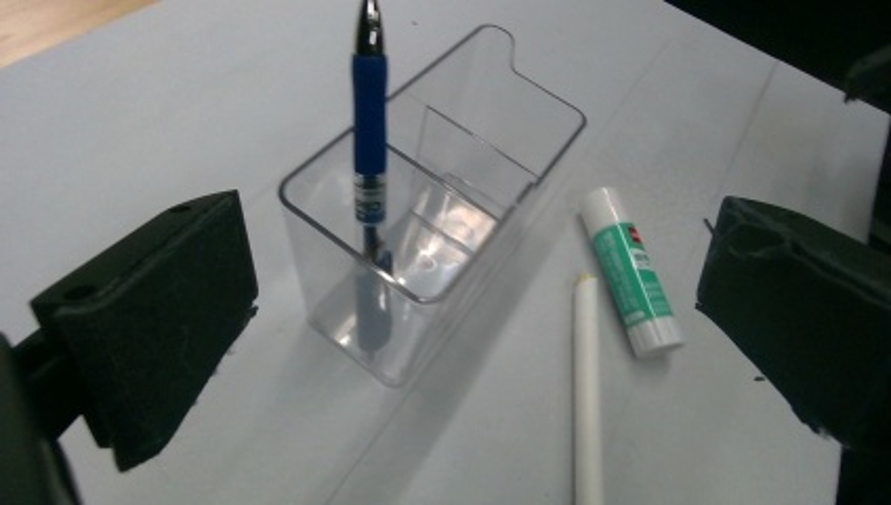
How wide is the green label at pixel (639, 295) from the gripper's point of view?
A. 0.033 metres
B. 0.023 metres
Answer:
B. 0.023 metres
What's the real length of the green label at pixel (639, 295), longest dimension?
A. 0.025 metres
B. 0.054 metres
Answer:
B. 0.054 metres
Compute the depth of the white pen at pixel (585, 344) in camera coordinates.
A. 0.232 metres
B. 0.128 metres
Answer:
A. 0.232 metres
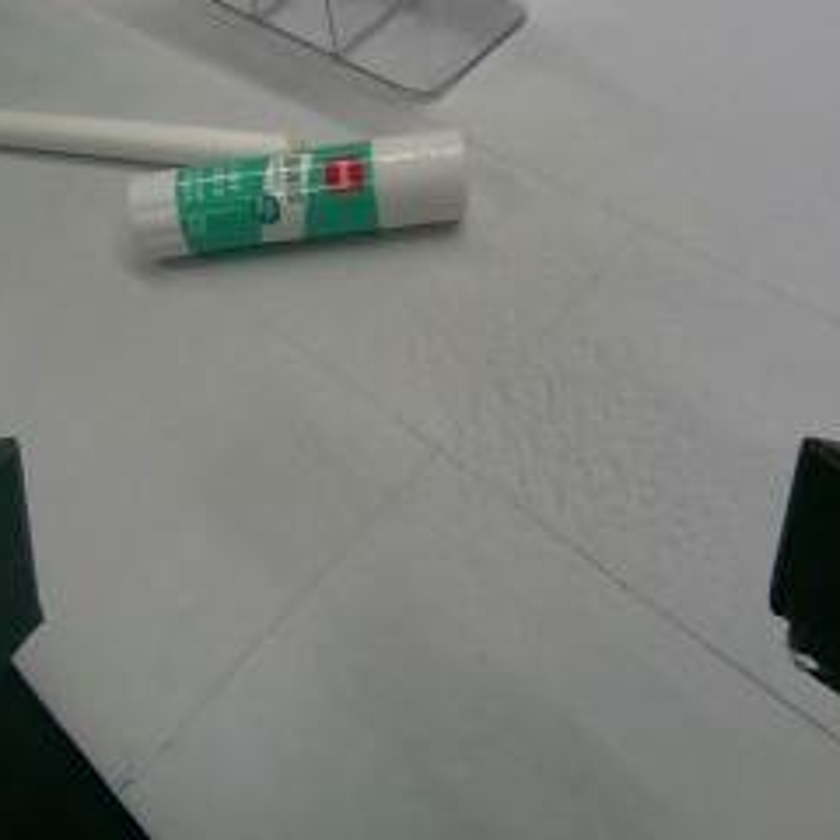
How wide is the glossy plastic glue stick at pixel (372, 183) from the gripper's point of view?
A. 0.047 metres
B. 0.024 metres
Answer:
B. 0.024 metres
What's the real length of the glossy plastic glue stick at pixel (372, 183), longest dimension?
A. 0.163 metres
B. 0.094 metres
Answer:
B. 0.094 metres
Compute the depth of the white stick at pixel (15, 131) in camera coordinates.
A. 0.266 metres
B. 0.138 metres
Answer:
A. 0.266 metres
